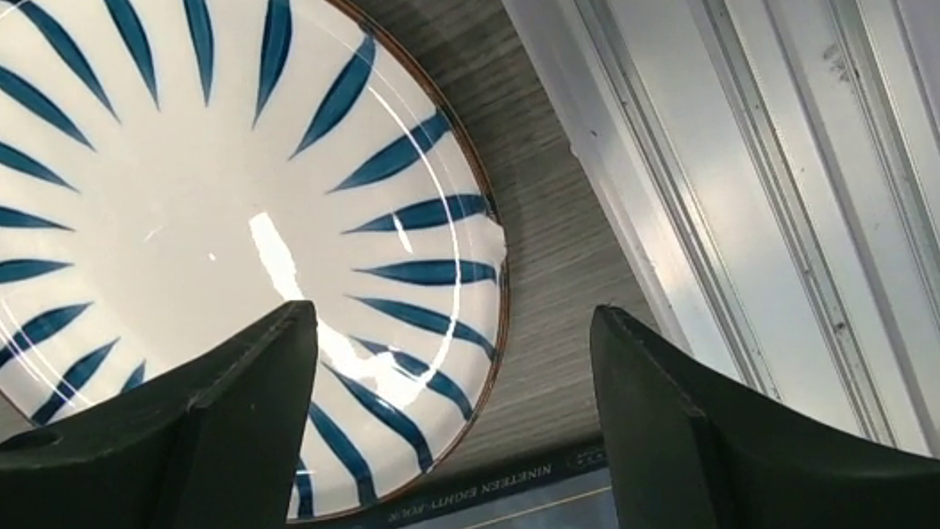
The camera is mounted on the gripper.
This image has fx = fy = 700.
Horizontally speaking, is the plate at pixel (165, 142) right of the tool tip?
No

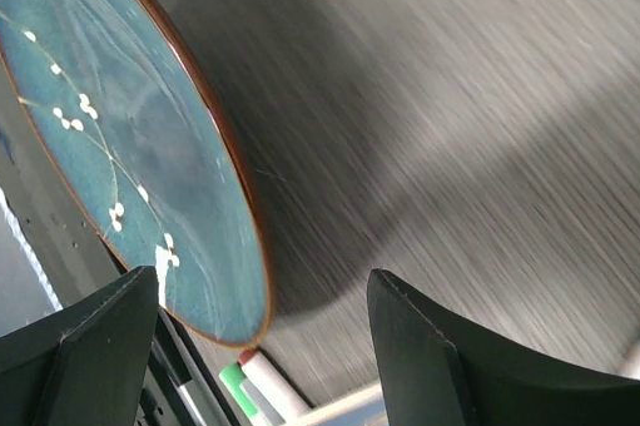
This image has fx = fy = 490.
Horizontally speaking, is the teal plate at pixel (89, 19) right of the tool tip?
No

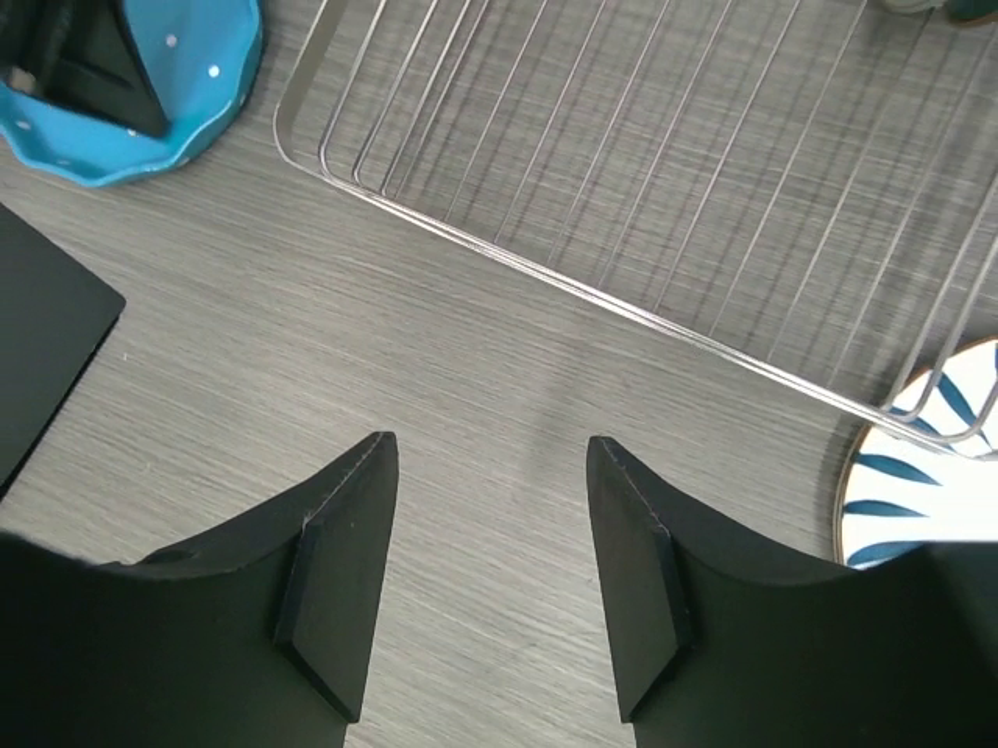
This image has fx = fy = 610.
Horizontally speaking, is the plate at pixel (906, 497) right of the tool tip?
Yes

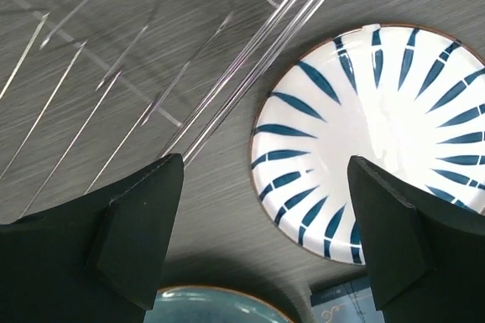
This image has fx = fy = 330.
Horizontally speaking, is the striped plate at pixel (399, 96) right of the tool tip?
Yes

